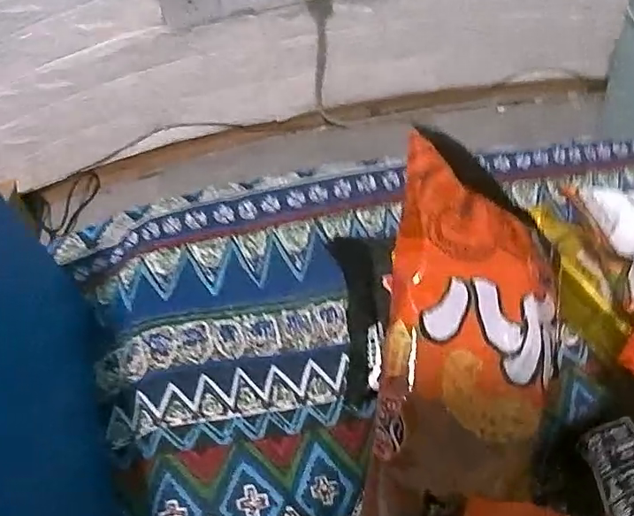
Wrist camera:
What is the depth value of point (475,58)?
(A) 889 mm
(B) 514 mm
A
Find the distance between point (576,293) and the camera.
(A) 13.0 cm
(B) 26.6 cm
B
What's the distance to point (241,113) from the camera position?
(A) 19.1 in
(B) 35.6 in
B
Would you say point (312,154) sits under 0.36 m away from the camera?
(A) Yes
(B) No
B
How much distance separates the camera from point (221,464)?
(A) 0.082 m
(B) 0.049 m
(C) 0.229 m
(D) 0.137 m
C
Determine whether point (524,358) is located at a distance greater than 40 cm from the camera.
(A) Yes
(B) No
B
